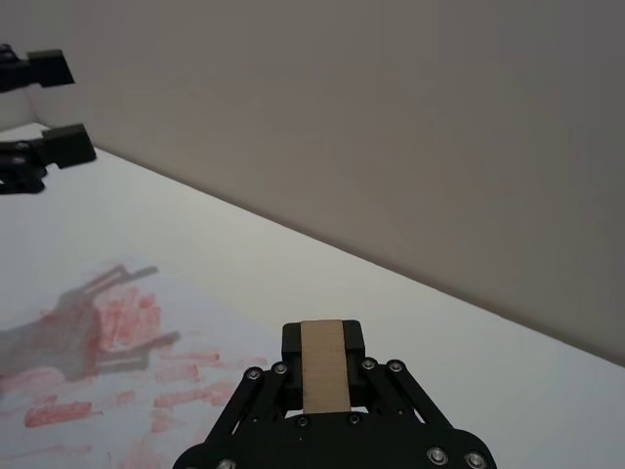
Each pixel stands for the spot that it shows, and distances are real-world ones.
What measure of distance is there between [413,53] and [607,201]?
0.576 feet

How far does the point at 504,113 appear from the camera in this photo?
0.895ft

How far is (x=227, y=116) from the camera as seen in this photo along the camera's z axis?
396 millimetres

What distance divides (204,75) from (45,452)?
1.102ft

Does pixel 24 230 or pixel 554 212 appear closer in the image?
pixel 554 212

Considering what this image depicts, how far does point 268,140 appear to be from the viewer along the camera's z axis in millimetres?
388

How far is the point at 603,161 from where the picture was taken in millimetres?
259

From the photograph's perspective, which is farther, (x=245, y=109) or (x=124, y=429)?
(x=245, y=109)

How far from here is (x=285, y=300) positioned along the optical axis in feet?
1.133

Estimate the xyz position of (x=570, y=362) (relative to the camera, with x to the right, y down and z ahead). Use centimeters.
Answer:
(21.5, 10.7, 31.9)

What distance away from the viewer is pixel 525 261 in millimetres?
325

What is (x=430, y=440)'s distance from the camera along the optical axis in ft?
0.329

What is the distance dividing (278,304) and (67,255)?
0.214 meters

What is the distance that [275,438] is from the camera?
0.104 meters

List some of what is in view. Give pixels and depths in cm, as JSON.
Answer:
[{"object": "stamp", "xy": [324, 376], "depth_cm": 14.0}]

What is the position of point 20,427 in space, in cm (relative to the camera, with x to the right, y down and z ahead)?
(-19.9, 13.0, 25.6)

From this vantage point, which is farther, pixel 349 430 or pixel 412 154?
pixel 412 154

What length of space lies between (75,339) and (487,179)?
0.353 m
